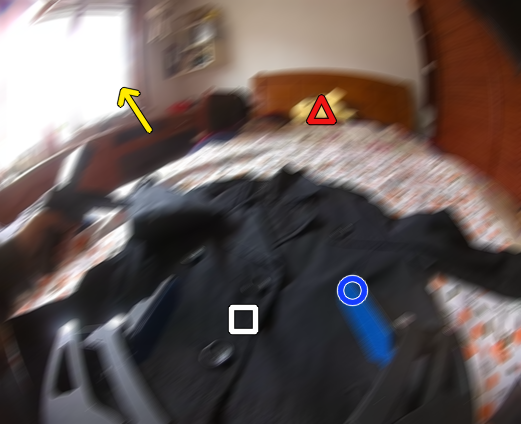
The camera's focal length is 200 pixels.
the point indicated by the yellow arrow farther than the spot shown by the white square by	1.098 meters
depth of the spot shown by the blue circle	0.095 meters
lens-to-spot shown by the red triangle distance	1.332 meters
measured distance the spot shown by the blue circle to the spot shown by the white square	0.120 meters
